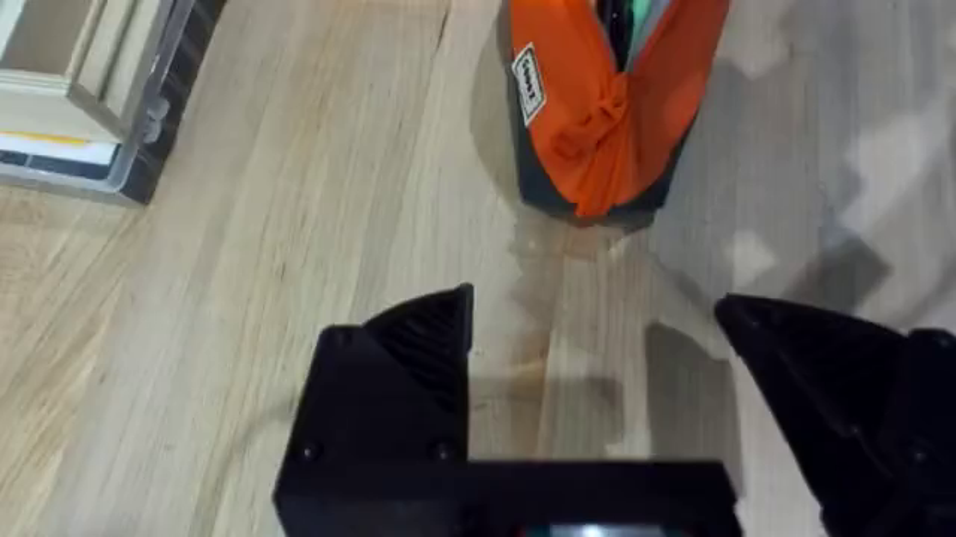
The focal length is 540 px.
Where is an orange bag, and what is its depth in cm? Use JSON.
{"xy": [608, 118], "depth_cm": 22.3}
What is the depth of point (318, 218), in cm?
29.8
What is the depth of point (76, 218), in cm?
29.8
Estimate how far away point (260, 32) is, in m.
0.332
